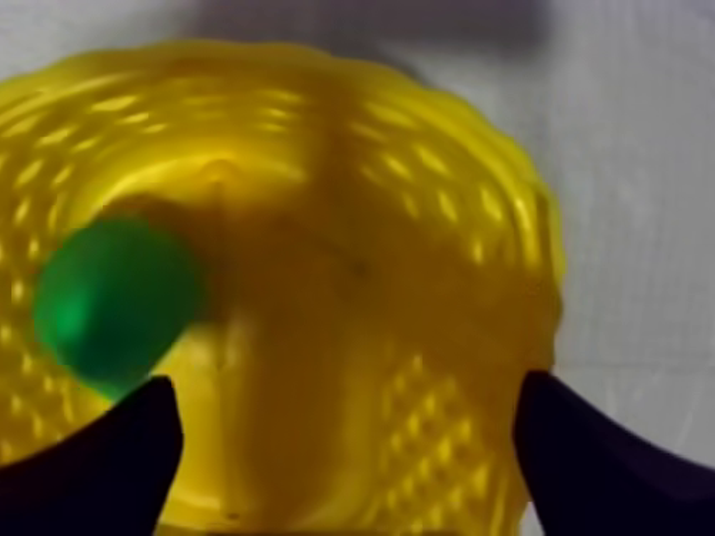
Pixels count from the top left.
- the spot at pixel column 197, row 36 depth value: 20 cm.
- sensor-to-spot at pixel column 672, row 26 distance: 22 cm.
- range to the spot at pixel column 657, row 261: 25 cm.
